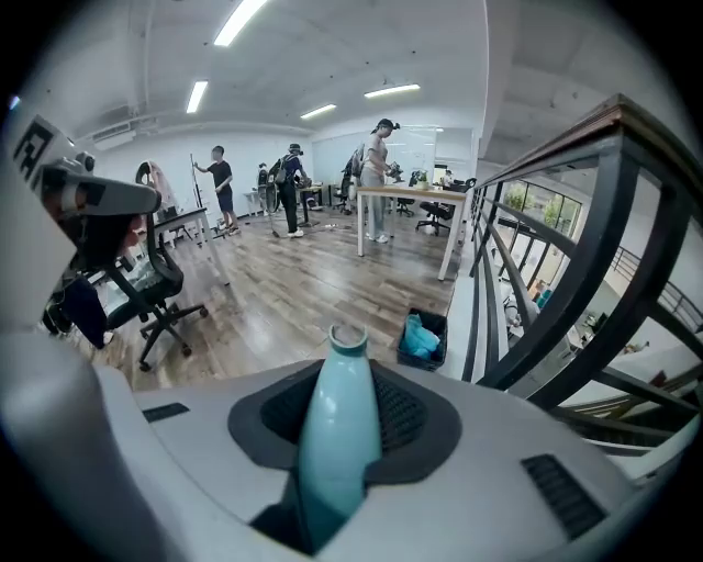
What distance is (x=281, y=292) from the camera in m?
1.36

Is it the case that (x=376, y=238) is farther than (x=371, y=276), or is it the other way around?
(x=376, y=238)

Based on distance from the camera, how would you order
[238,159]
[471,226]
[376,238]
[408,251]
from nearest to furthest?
[408,251], [376,238], [471,226], [238,159]

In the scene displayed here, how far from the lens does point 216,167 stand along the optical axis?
2.30 m

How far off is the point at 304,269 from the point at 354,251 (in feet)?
2.21

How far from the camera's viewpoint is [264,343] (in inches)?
36.11

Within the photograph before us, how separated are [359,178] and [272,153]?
14.760 ft

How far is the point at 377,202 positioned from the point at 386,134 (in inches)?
35.83

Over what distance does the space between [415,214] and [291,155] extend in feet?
10.84

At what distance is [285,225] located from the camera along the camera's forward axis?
10.965ft

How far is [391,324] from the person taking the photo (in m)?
1.05

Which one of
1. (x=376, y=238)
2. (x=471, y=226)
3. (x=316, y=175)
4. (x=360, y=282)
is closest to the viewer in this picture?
(x=360, y=282)

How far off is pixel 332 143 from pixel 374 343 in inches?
242.61

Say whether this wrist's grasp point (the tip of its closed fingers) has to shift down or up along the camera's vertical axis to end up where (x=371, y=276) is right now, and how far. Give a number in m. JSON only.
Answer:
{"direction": "up", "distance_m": 0.081}

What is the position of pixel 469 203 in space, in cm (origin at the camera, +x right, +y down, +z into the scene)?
(313.5, -197.8, 357.2)

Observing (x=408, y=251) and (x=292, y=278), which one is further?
(x=408, y=251)

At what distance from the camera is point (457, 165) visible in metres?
3.54

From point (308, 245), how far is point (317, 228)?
2.763ft

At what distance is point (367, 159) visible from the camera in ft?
5.73

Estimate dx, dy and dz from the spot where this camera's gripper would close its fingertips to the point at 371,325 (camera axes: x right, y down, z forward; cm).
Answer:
(14.9, 25.0, 94.2)

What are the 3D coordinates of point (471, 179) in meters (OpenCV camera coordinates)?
(2.003, -1.639, 2.119)

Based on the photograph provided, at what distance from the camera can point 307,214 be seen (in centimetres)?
326.6

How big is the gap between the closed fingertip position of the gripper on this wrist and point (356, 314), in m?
1.05

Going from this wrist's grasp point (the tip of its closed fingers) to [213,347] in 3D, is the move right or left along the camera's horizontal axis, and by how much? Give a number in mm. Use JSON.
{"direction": "left", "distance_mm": 874}

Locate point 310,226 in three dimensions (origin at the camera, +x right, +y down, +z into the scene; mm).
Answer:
(-787, -1042, 3165)

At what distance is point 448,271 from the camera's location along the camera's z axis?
5.261 ft

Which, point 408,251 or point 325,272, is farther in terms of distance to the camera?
point 408,251
